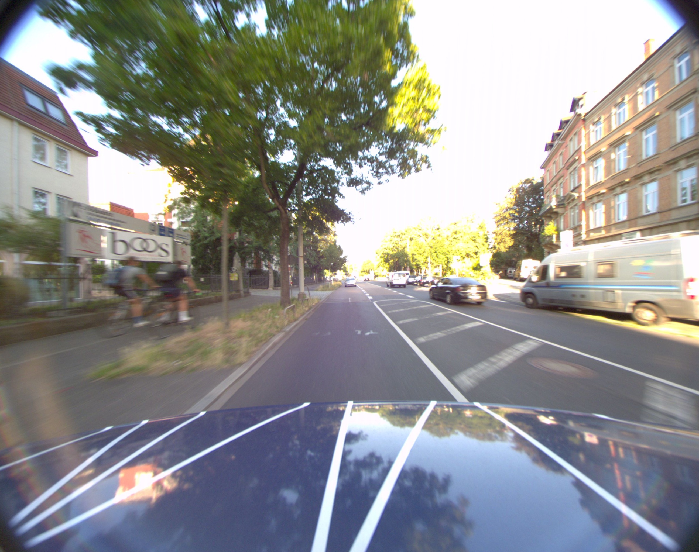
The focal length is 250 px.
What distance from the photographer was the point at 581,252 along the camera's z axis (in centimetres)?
874

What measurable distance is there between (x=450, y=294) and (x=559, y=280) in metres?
4.21

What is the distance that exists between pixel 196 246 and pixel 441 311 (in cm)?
2162

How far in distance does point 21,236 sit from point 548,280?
58.5 feet

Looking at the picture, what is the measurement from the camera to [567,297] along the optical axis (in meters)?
9.24

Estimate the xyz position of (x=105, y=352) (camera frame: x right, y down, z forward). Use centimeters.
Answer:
(-491, 148, 491)

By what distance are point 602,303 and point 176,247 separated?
17.1 meters

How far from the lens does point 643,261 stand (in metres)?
6.98

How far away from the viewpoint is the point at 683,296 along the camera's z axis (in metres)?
6.18

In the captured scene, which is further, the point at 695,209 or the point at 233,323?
the point at 695,209

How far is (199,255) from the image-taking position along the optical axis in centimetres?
2304

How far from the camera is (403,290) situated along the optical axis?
23.6m

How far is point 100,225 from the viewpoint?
814 centimetres

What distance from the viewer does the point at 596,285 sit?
26.9 feet

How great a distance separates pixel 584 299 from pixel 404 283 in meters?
20.2

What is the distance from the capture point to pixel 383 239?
66387mm

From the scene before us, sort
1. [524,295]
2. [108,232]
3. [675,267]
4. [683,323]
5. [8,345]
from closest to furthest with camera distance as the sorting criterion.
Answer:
[8,345]
[675,267]
[683,323]
[108,232]
[524,295]

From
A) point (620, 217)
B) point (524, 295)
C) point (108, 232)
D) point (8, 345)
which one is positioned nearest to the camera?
point (8, 345)

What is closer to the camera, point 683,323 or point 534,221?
point 683,323

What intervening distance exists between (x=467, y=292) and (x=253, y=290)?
19.3 meters

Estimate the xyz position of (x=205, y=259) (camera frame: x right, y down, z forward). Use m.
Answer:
(-14.14, -1.87, 23.92)

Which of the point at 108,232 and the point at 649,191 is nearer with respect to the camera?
the point at 108,232

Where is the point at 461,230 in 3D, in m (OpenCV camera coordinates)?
(18.34, -8.11, 40.85)
